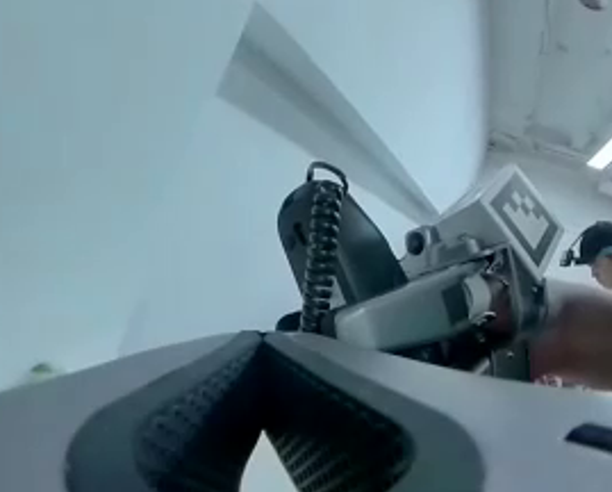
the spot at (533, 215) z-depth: 9 inches.
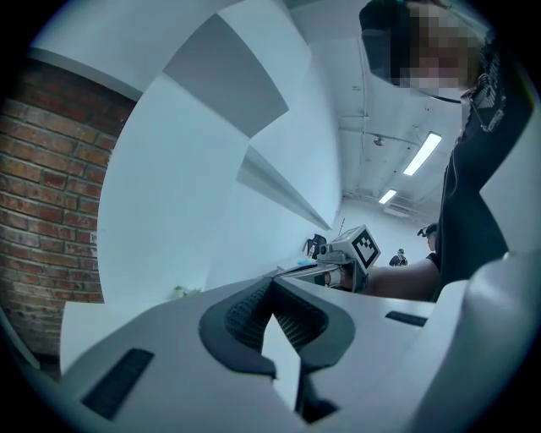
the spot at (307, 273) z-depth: 7 inches.
